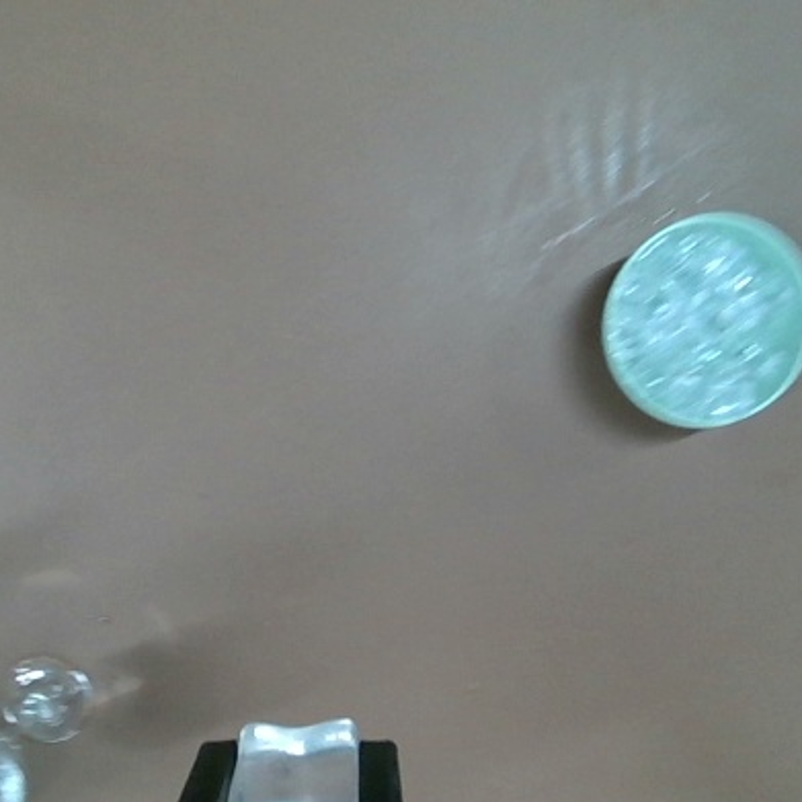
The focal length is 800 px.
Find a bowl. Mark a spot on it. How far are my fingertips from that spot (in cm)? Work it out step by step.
Where the fingertips would meet: pixel (297, 784), depth ≈ 16.4 cm
Bowl: pixel (712, 321), depth ≈ 52.6 cm
Forward = object depth − fingertip depth = 52.6 − 16.4 = 36.2 cm
Right of the fingertips ≈ 25.3 cm
Down from the fingertips ≈ -17.6 cm
Straight-line distance = √(forward² + right² + down²) = √(36.2² + 25.3² + (-17.6)²) = 47.5 cm
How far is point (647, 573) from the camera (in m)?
0.59
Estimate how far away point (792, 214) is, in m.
0.55
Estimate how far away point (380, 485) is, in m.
0.58
